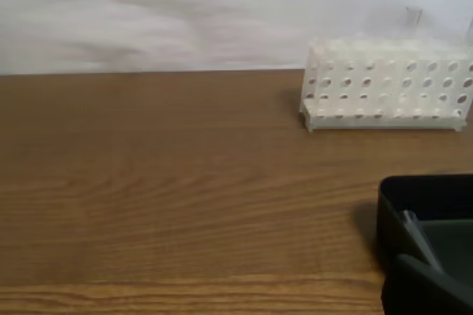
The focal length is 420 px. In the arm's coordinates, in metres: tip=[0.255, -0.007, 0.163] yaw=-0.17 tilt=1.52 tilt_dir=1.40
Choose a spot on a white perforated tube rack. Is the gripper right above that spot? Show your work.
White perforated tube rack: at (382, 82)
Going straight down, the gripper lands: below the picture
Error right in the picture ≈ 0.214 m
Error up in the picture ≈ 0.365 m
Picture right, in the arm's axes = (cos(yaw), sin(yaw)) = (cos(-0.17), sin(-0.17)) = (0.986, -0.169)
Picture up, in the arm's axes = (-sin(yaw), cos(yaw)) = (0.169, 0.986)
Move = error right × picture right + error up × picture up = 0.214 × (0.986, -0.169) + 0.365 × (0.169, 0.986) = (0.273, 0.324) m
Target = tip + move = (0.255, -0.007) + (0.273, 0.324) = (0.528, 0.317) m
Distance to move = √(0.273² + 0.324²) = 0.424 m
Lined up (within 0.02 m)? 0.424 ≥ 0.02, so no
